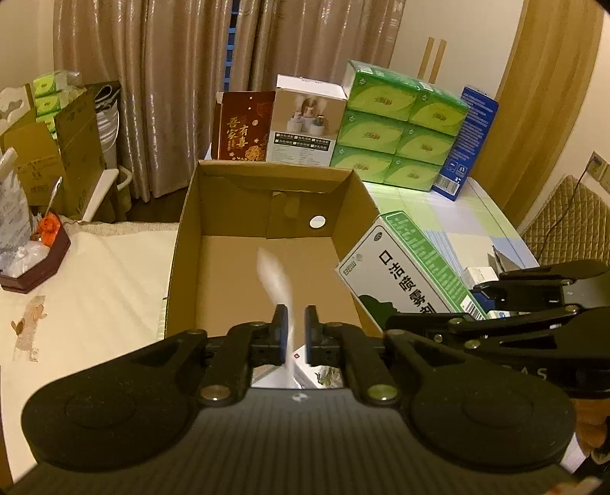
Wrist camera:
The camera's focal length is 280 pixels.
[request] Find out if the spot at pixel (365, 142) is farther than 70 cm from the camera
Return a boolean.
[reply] false
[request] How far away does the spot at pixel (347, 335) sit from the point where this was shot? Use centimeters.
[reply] Maybe 9.4 cm.
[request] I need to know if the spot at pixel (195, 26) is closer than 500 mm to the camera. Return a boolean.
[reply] false
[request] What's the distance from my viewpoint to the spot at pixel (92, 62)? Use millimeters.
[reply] Somewhere near 959 mm.
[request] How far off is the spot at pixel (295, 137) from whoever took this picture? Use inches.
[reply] Somewhere near 20.6 in.
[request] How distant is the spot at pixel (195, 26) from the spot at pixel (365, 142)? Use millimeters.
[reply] 1119 mm or so.
